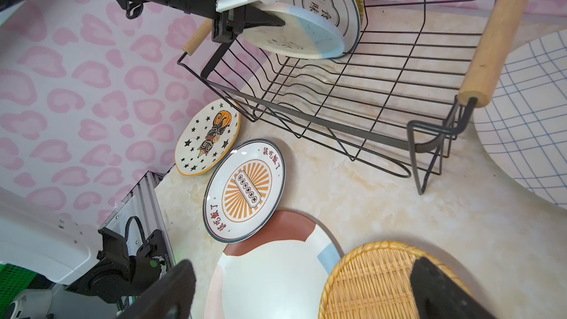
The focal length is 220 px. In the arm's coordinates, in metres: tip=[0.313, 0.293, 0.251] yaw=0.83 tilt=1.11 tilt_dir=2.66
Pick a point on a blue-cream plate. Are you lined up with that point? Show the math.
Blue-cream plate: pixel (307, 36)
Spot straight below the gripper: (386, 290)
Gap right in the picture ~ -0.035 m
Gap up in the picture ~ 0.331 m
Picture right, in the arm's axes = (cos(yaw), sin(yaw)) = (cos(0.83), sin(0.83)) = (0.675, 0.738)
Picture up, in the arm's axes = (-sin(yaw), cos(yaw)) = (-0.738, 0.675)
Move = gap right * picture right + gap up * picture up = -0.035 * (0.675, 0.738) + 0.331 * (-0.738, 0.675) = (-0.268, 0.198) m
Goal = tip + move = (0.313, 0.293) + (-0.268, 0.198) = (0.045, 0.491) m
Length of the move = sqrt((-0.268)**2 + 0.198**2) = 0.333 m
Lined up (within 0.02 m)? 0.333 >= 0.02, so no
